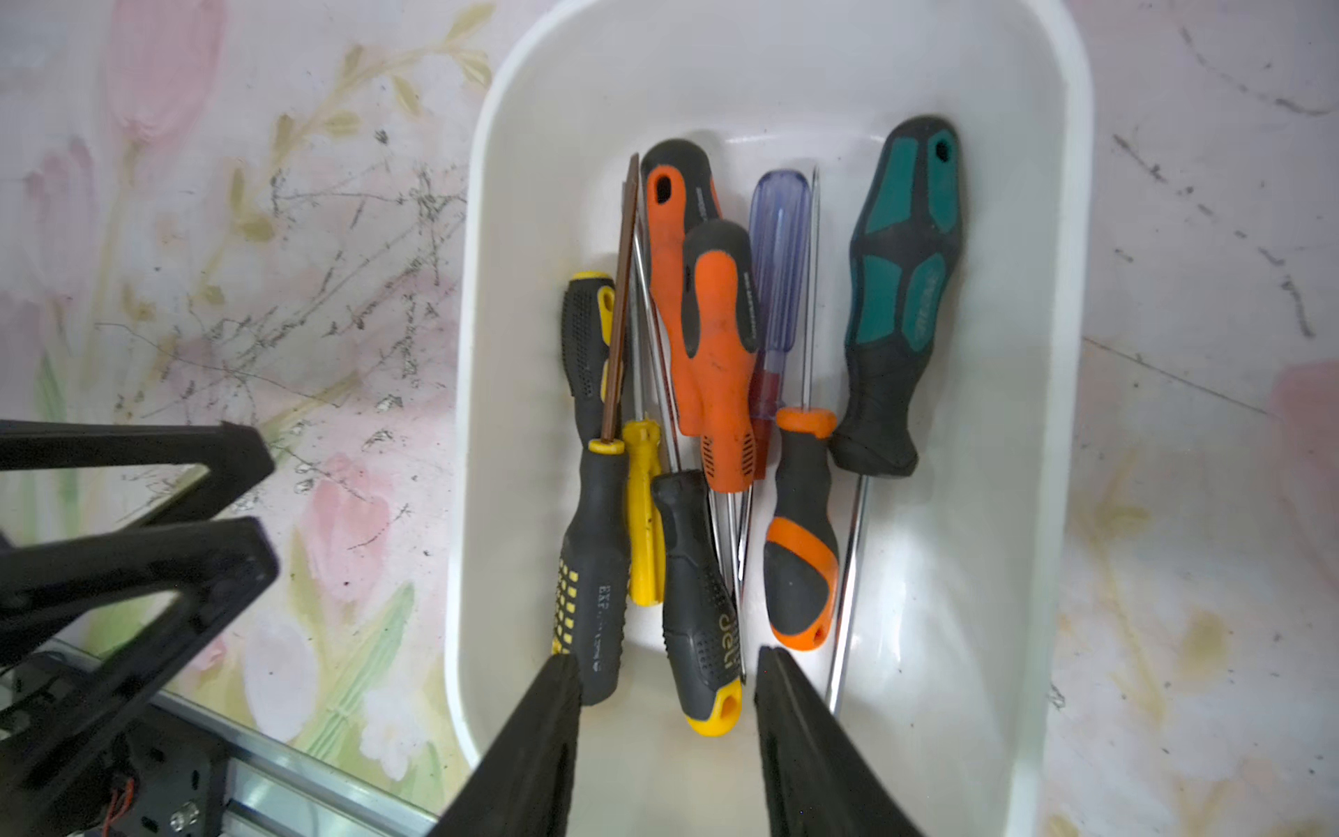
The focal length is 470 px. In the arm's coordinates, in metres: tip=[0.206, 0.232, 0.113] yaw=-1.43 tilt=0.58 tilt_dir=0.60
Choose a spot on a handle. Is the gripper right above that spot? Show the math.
Handle: pixel (699, 612)
Where the gripper would land: (733, 557)
Error right in the image ≈ -0.008 m
Error up in the image ≈ -0.012 m
Image right, in the arm's axes = (cos(yaw), sin(yaw)) = (cos(-1.43), sin(-1.43)) = (0.140, -0.990)
Image up, in the arm's axes = (-sin(yaw), cos(yaw)) = (0.990, 0.140)
Move = error right × image right + error up × image up = -0.008 × (0.140, -0.990) + (-0.012) × (0.990, 0.140) = (-0.013, 0.006) m
New position = tip + move = (0.206, 0.232) + (-0.013, 0.006) = (0.193, 0.238) m
Distance to move = √((-0.013)² + 0.006²) = 0.014 m
Lined up (within 0.02 m)? 0.014 < 0.02, so yes
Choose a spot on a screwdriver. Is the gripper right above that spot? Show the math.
Screwdriver: pixel (909, 228)
Where the gripper would land: (733, 557)
Error right in the image ≈ 0.059 m
Error up in the image ≈ 0.105 m
Image right, in the arm's axes = (cos(yaw), sin(yaw)) = (cos(-1.43), sin(-1.43)) = (0.140, -0.990)
Image up, in the arm's axes = (-sin(yaw), cos(yaw)) = (0.990, 0.140)
Move = error right × image right + error up × image up = 0.059 × (0.140, -0.990) + 0.105 × (0.990, 0.140) = (0.112, -0.044) m
New position = tip + move = (0.206, 0.232) + (0.112, -0.044) = (0.318, 0.188) m
Distance to move = √(0.112² + (-0.044)²) = 0.120 m
Lined up (within 0.02 m)? 0.120 ≥ 0.02, so no
